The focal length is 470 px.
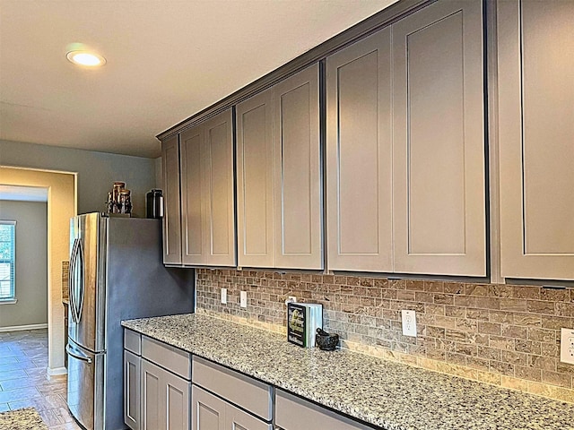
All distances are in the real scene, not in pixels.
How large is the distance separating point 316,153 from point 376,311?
33.4 inches

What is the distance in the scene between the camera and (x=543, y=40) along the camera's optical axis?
4.66 ft

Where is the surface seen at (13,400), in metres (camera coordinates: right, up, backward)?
(-2.59, -1.76, -4.47)

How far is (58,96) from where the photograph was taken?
2.95 m

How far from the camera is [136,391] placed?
3.38 meters

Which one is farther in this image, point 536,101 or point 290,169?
point 290,169

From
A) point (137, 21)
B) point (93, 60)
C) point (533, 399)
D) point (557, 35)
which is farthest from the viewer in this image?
point (93, 60)

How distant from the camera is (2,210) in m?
8.52

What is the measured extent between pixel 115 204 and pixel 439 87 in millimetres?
3032

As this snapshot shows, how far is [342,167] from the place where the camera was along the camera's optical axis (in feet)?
7.02

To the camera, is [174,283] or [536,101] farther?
[174,283]

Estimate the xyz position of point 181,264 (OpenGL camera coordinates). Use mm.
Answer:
(-802, -379, -3596)

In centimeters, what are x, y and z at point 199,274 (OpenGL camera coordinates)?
(-75, -51, -404)

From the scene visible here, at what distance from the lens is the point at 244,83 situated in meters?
2.76

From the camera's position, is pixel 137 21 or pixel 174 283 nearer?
pixel 137 21

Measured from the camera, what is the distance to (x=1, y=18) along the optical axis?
1938 mm

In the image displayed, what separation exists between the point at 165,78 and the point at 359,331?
175 centimetres

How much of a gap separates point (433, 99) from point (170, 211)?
2.54m

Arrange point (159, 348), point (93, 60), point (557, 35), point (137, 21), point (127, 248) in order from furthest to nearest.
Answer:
point (127, 248) → point (159, 348) → point (93, 60) → point (137, 21) → point (557, 35)

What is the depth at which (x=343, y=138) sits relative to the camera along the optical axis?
2133mm

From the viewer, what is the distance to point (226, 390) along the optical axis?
240 cm

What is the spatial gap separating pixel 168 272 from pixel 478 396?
2.76 meters

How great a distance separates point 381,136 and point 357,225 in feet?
1.29
